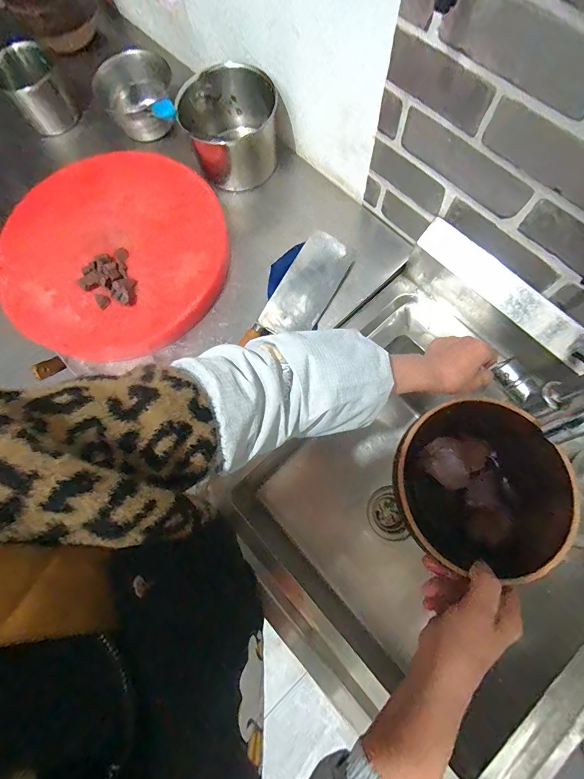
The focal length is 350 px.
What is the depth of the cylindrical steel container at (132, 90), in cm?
70.3
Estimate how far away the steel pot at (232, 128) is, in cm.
65.9
